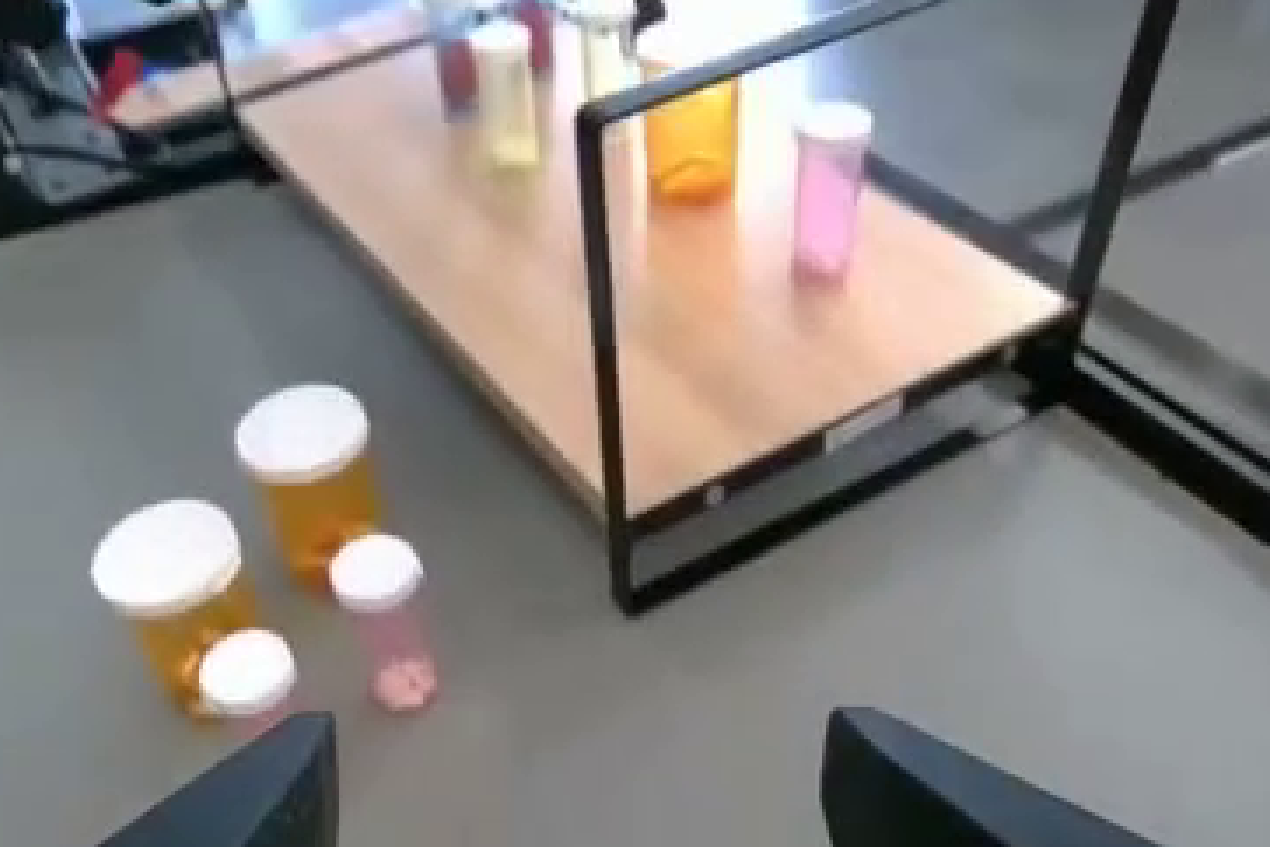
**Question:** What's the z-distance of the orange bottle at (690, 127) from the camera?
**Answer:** About 47.7 cm.

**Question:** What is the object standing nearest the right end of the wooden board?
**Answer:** It is a translucent pink bottle with a white cap.

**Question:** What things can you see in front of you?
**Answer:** I can see several translucent coloured bottles with white caps, a wooden shelf with a black metal frame, and a grey surface.

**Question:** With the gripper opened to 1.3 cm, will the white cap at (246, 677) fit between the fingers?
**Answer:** No.

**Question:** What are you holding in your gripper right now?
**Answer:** Nothing.

